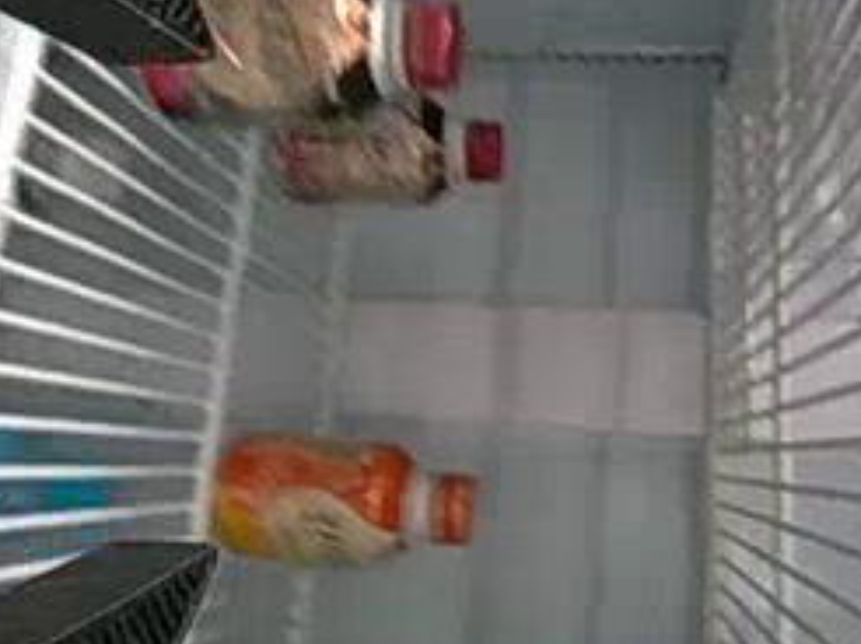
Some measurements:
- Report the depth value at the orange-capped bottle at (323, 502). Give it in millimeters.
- 373 mm.
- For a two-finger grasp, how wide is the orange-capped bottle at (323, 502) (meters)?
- Just about 0.061 m.
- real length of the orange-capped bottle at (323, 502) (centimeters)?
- Around 13.0 cm long.
